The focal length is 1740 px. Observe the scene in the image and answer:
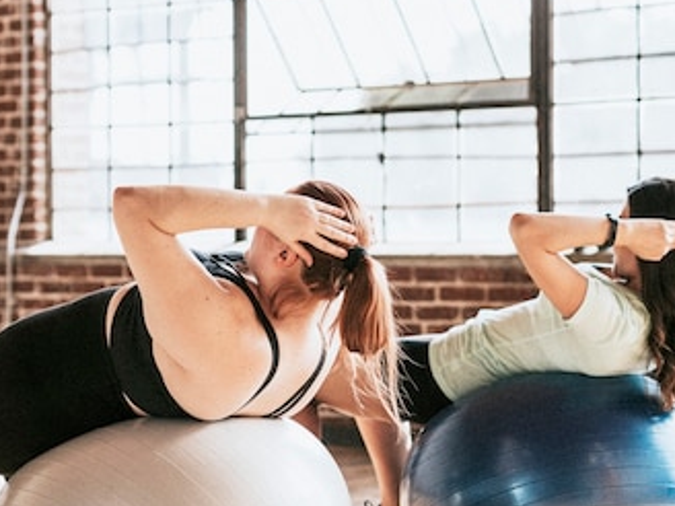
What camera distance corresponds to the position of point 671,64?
6.63 metres

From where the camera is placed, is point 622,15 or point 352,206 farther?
point 622,15

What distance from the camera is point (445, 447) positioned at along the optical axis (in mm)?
3670

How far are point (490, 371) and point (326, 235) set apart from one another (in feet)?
3.52

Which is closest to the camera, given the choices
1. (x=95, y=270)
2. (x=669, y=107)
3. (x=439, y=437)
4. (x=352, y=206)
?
(x=352, y=206)

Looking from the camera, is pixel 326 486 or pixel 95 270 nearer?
pixel 326 486

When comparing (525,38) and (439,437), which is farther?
(525,38)

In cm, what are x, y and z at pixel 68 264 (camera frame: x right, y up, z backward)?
(-123, -5, -793)

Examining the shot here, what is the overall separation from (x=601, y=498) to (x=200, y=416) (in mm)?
936

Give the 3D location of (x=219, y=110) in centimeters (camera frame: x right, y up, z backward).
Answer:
(-53, 64, -784)

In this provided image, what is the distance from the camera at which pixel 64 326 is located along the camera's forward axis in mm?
3067

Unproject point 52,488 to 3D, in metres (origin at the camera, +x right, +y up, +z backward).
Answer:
(-0.49, -0.40, -2.96)

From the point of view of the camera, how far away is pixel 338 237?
292 centimetres

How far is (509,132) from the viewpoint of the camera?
22.8 feet

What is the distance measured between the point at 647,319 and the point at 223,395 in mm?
1133

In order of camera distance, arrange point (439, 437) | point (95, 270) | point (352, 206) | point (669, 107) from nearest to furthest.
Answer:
1. point (352, 206)
2. point (439, 437)
3. point (669, 107)
4. point (95, 270)

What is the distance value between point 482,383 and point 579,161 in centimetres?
304

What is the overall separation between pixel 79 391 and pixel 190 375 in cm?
24

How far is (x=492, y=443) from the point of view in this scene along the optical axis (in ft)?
11.8

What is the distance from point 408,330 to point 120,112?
6.68ft

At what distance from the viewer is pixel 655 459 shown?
3.61 meters

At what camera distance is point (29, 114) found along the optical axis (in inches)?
325

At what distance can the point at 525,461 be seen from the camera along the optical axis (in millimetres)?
3547
